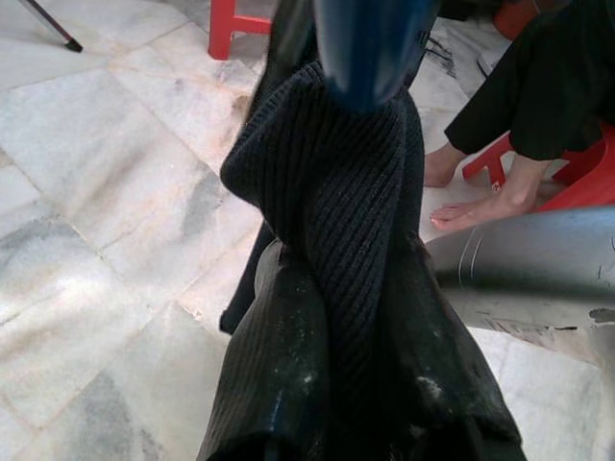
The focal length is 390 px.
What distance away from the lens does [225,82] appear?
107.3 cm

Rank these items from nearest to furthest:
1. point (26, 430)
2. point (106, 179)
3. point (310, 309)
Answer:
point (310, 309) → point (26, 430) → point (106, 179)

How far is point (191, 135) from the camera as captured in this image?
3.203 feet

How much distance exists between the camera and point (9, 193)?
32.28 inches

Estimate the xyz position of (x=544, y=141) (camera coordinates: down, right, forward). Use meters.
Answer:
(-0.193, 0.522, 0.857)

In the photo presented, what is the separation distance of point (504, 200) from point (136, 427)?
90.7cm

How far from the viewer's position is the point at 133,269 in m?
0.803

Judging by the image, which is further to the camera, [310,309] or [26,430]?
[26,430]

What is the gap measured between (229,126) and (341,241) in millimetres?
1012

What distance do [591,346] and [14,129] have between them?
155.0 centimetres

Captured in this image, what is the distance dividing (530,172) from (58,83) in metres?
1.150

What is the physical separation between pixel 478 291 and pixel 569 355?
94.7 centimetres

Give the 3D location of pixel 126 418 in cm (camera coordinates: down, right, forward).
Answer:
(34.0, -32.8, 69.0)

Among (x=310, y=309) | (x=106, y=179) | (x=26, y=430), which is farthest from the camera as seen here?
(x=106, y=179)

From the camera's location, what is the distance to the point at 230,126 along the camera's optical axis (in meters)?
1.016

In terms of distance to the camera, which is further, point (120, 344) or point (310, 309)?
point (120, 344)

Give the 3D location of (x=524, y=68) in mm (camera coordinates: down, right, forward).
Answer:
(-354, 475, 854)

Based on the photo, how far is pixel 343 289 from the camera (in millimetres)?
63

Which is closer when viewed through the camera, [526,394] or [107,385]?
[107,385]

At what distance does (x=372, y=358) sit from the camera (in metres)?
0.061

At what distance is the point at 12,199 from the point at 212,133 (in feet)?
1.503

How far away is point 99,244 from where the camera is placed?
31.88 inches

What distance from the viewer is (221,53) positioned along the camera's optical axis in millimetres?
1093
